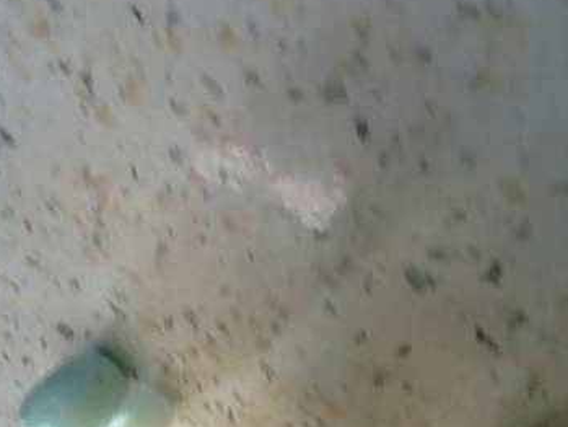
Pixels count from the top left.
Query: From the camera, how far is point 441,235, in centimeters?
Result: 7.8 centimeters
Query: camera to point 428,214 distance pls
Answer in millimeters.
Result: 78 millimeters
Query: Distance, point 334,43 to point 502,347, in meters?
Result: 0.044 meters
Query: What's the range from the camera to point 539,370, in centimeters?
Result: 7.9 centimeters
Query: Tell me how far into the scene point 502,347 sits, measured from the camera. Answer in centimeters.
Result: 8.0 centimeters
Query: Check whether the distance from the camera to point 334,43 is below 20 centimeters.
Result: yes
